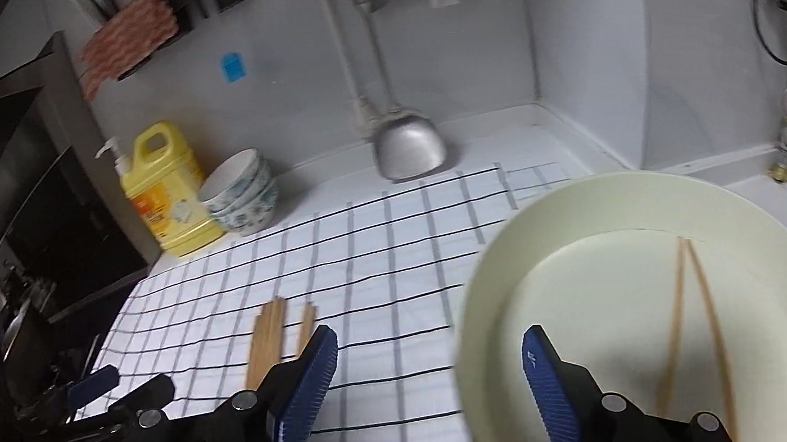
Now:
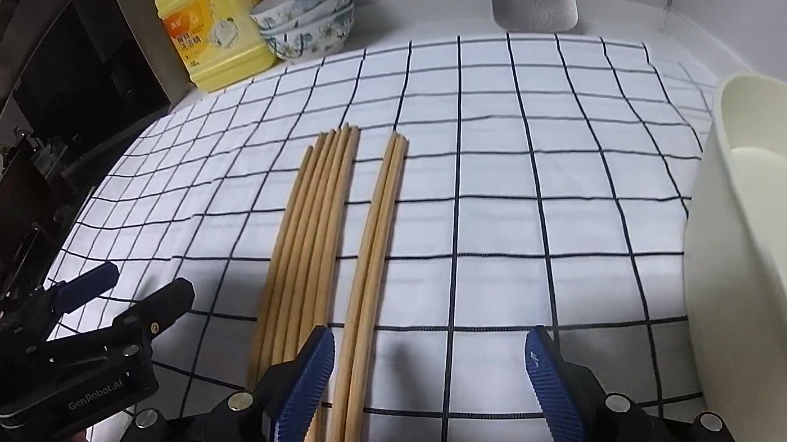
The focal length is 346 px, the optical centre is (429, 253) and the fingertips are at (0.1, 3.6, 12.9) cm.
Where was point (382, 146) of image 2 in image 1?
[301, 313]
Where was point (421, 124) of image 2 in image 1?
[325, 291]
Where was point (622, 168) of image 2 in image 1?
[460, 299]
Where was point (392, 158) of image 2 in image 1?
[306, 322]
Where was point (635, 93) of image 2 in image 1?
[485, 219]
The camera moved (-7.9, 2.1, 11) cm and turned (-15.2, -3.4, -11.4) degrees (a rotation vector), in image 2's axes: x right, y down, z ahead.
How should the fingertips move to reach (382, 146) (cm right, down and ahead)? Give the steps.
In image 1: (301, 313)
Lens distortion: too large to triangulate
Depth ≈ 23.0 cm
Right of the camera ≈ -3.3 cm
Down from the camera ≈ -7.4 cm
Offset = (right, down, depth) - fingertips = (-3.3, -7.4, 23.0) - (0.1, 3.6, 12.9) = (-3.4, -11.0, 10.1) cm
Would closing now pinch that exact spot? no
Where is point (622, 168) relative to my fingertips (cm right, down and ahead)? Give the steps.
In image 1: (460, 299)
Lens distortion: too large to triangulate
Depth ≈ 18.9 cm
Right of the camera ≈ 12.2 cm
Down from the camera ≈ -5.4 cm
Offset = (right, down, depth) - fingertips = (12.2, -5.4, 18.9) - (0.1, 3.6, 12.9) = (12.1, -9.0, 6.0) cm
Would closing now pinch that exact spot? no
